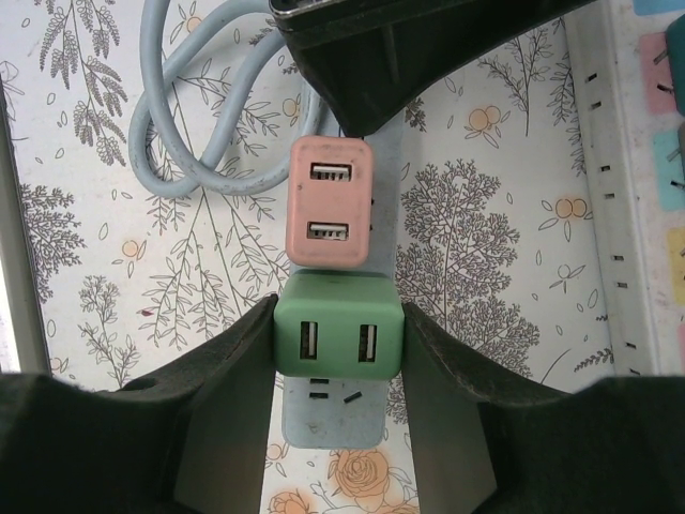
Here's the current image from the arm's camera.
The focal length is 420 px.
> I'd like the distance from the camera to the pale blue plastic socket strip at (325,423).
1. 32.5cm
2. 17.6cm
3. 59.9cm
2. 17.6cm
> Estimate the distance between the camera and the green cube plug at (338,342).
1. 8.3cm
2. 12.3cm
2. 12.3cm
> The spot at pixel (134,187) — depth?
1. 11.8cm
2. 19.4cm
2. 19.4cm
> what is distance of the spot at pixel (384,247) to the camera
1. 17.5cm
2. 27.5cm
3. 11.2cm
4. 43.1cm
1. 17.5cm
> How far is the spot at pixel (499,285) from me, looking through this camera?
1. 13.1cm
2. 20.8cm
2. 20.8cm
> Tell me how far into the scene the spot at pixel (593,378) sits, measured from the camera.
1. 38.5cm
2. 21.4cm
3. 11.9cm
2. 21.4cm
